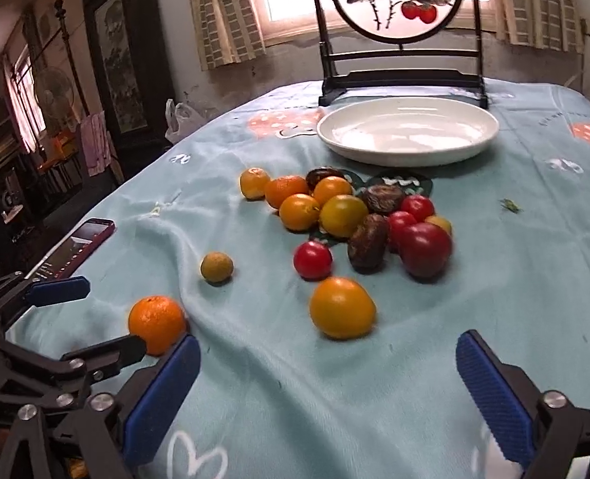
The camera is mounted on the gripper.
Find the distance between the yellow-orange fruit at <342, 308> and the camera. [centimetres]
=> 18.2 cm
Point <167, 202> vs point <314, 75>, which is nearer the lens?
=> point <167, 202>
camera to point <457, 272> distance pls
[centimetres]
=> 20.9 cm
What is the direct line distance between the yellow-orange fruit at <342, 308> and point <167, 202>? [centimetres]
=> 34.0 cm
